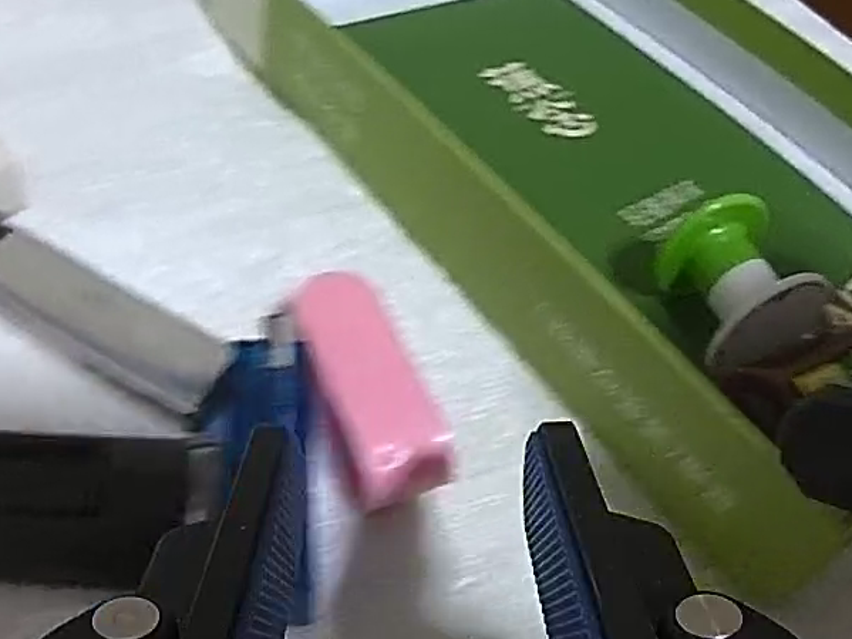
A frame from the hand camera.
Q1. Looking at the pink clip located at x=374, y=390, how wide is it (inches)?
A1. 0.8in

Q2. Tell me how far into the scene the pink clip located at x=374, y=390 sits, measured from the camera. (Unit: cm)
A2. 16.1cm

